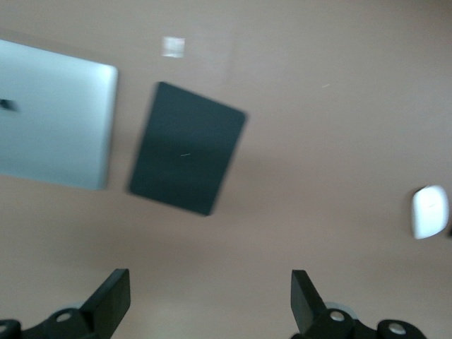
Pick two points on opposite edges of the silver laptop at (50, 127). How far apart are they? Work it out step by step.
Real size ≈ 21.1 cm
Opposite edges: (45, 181), (59, 54)
Apparent size = √((59 - 45)² + (181 - 54)²) = 128 px
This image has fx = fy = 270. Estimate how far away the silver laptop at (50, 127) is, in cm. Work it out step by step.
Distance = focal length · real size / apparent size = 270 · 21.1 / 128 = 44.5 cm
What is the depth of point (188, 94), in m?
0.461
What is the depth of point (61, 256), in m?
0.517
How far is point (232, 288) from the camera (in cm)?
57.4
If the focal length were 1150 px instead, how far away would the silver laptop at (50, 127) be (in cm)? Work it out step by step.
Distance = focal length · real size / apparent size = 1150 · 21.1 / 128 = 189.6 cm
